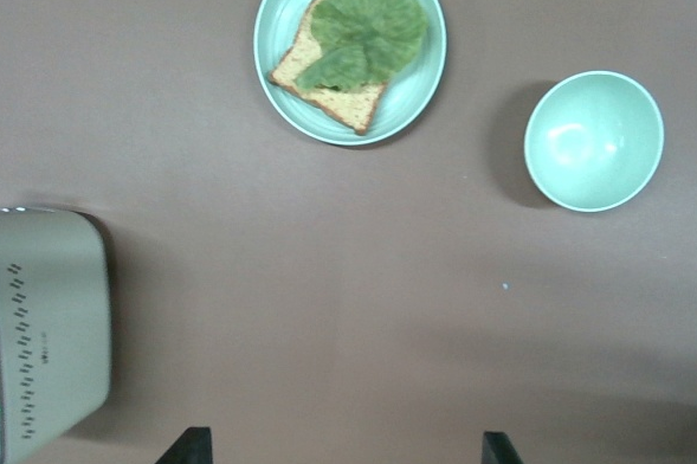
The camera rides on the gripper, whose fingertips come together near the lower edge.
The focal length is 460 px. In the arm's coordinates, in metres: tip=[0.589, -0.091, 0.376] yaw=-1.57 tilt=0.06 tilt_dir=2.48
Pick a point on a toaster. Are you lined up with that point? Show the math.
Toaster: pixel (47, 332)
Going straight down, the gripper lands at: (379, 292)
Error right in the image ≈ -0.319 m
Error up in the image ≈ -0.017 m
Image right, in the arm's axes = (cos(yaw), sin(yaw)) = (cos(-1.57), sin(-1.57)) = (0.001, -1.000)
Image up, in the arm's axes = (-sin(yaw), cos(yaw)) = (1.000, 0.001)
Move = error right * image right + error up * image up = -0.319 * (0.001, -1.000) + (-0.017) * (1.000, 0.001) = (-0.017, 0.319) m
Target = tip + move = (0.589, -0.091) + (-0.017, 0.319) = (0.572, 0.228) m
Length of the move = sqrt((-0.017)^2 + 0.319^2) = 0.319 m
Lined up (within 0.02 m)? 0.319 >= 0.02, so no
